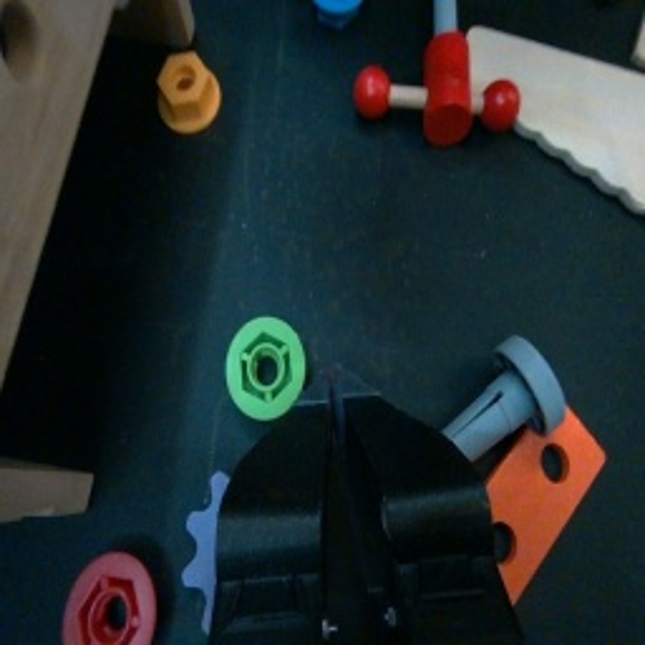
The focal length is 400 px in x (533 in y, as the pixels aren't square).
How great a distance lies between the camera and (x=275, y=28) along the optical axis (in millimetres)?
232

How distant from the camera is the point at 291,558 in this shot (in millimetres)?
70

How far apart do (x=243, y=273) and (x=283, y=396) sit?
53 millimetres

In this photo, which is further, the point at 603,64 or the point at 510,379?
the point at 603,64

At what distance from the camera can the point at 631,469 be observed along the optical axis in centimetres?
17.6

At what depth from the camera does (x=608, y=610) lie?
163mm

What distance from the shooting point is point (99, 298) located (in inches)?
7.56

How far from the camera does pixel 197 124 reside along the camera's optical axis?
21.4cm

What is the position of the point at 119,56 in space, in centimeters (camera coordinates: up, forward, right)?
(11.7, 22.6, -11.8)

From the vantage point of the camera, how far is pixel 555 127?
0.21 m

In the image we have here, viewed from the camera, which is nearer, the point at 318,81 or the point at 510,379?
the point at 510,379

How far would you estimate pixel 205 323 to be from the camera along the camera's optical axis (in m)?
0.19

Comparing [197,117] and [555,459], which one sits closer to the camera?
[555,459]

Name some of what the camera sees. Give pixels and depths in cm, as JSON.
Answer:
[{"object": "table", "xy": [381, 228], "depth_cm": 20.2}, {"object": "red nut", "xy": [112, 605], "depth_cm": 16.0}, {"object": "green nut", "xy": [263, 369], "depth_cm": 18.3}]

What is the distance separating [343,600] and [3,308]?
0.14 metres

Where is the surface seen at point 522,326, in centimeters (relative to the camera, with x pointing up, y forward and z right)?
(0.0, 19.0, 9.6)

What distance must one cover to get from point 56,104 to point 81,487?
11.3cm

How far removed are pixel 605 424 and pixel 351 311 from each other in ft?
0.41
